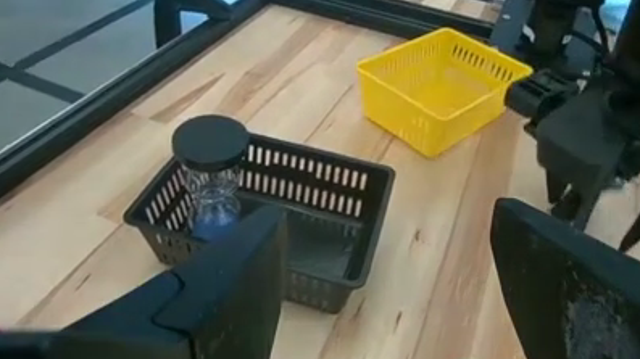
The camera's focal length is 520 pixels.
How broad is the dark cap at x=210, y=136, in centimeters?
It measures about 4.3cm.

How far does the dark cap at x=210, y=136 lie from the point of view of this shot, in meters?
I'd estimate 0.317m.

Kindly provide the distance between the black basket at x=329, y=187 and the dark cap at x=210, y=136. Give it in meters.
The distance is about 0.114m.

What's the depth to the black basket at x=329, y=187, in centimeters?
Its depth is about 39.9cm.

